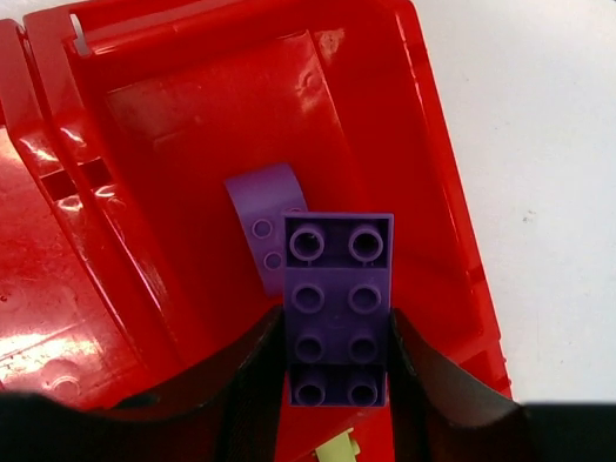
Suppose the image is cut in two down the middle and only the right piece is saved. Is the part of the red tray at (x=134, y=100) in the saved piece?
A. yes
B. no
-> B.
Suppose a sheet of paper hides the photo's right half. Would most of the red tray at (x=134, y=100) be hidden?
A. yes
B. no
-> B.
